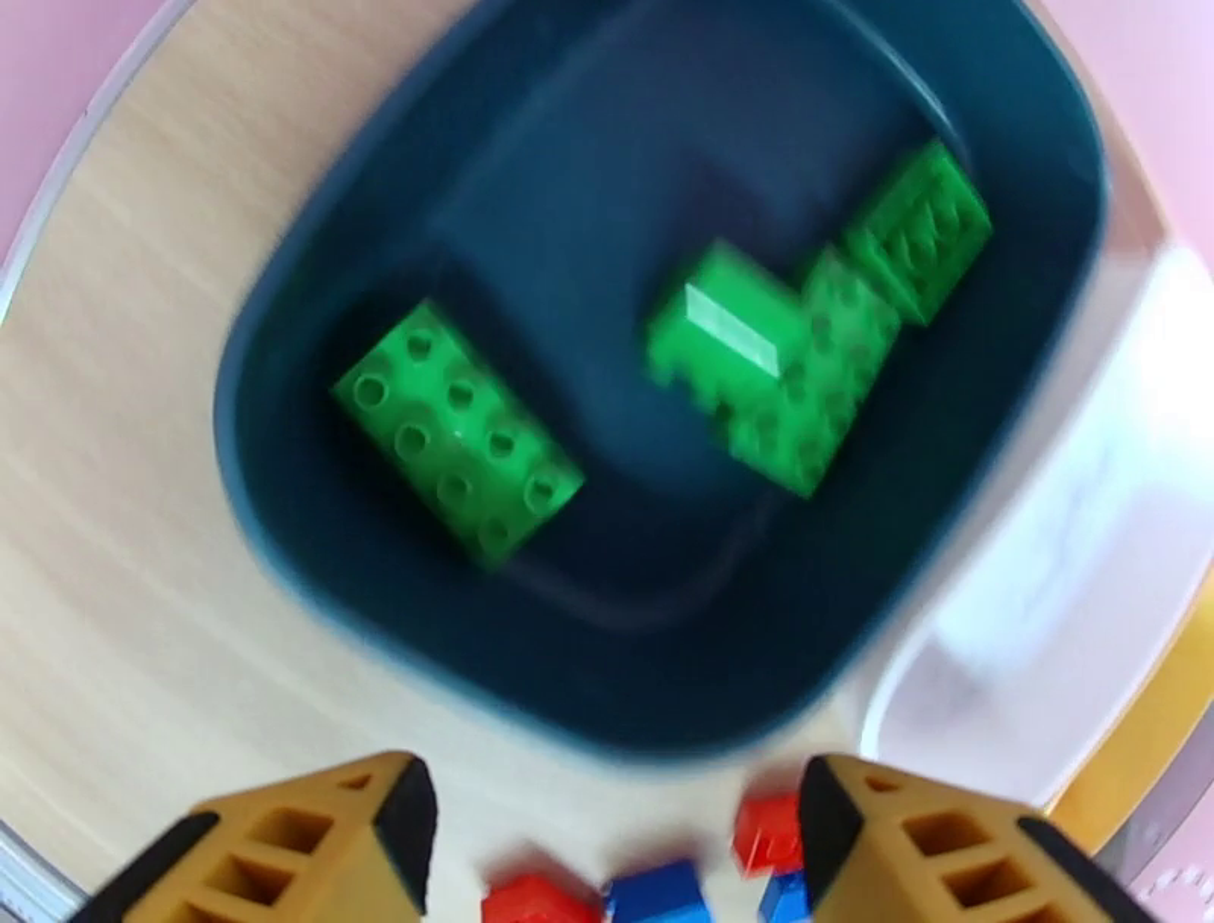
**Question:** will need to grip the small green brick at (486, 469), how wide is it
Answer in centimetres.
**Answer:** Just about 3.5 cm.

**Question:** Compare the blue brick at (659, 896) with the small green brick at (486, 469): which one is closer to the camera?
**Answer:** That would be the small green brick.

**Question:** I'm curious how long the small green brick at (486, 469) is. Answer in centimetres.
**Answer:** I'd say 6.5 cm.

